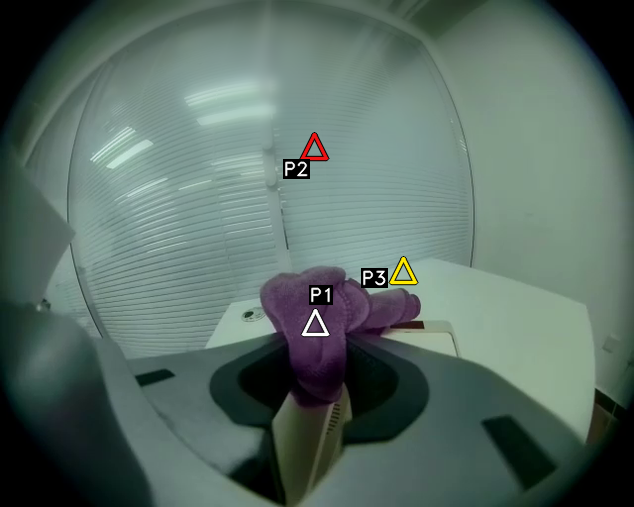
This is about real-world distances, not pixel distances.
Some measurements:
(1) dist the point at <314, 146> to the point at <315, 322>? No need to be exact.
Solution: 20 inches
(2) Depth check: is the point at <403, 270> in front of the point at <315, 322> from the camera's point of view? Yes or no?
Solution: No
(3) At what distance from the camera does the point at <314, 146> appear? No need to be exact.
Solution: 16 inches
